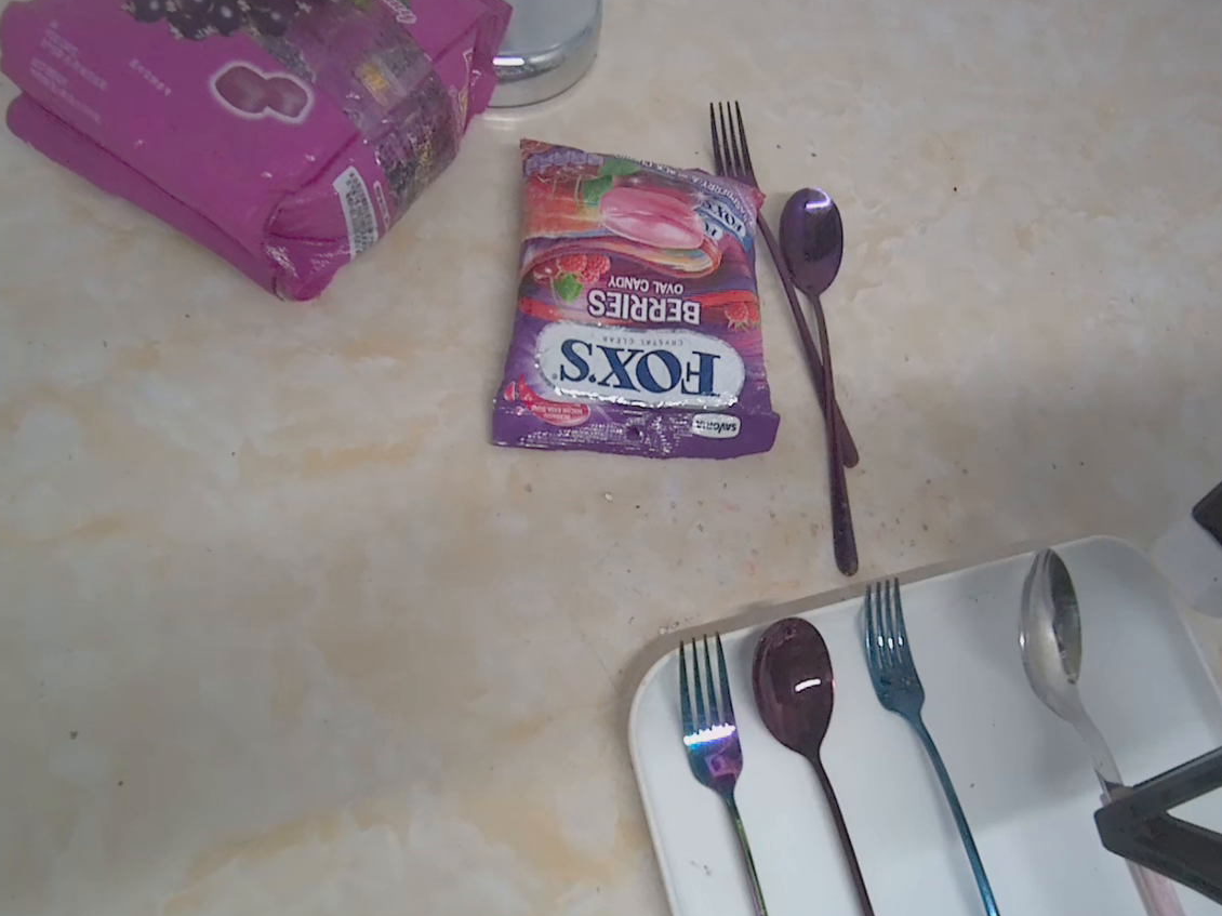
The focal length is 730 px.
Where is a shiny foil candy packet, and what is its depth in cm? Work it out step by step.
Location: (639, 356)
Endpoints: (632, 453), (658, 166)
Size in pixels = √((658 - 632)² + (453 - 166)²) = 288 px
Actual size ≈ 13.7 cm
Distance from the camera = focal length × actual size / size in pixels = 730 × 13.7 / 288 = 34.7 cm
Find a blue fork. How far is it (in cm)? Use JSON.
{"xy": [899, 690], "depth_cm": 32.5}
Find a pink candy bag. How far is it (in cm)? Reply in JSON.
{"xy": [250, 68], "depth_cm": 27.6}
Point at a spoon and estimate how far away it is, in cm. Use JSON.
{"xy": [791, 663], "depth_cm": 30.0}
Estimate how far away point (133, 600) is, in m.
0.26
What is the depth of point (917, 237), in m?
0.43
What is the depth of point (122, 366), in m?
0.29
